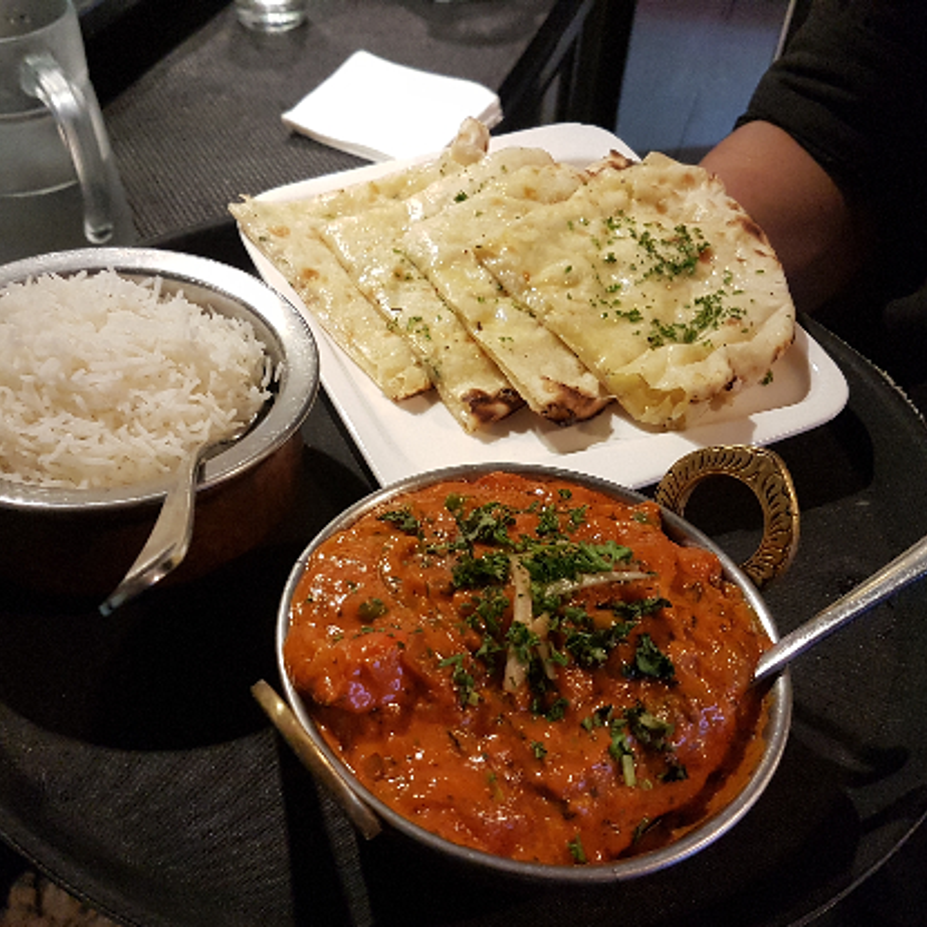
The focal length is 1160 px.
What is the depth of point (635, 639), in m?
0.340
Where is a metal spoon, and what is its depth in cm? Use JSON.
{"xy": [168, 528], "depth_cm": 35.0}
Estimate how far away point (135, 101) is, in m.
0.710
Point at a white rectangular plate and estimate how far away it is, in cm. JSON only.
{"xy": [530, 434], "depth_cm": 49.3}
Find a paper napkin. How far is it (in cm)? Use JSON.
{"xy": [389, 108], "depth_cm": 69.6}
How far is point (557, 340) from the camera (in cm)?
53.1
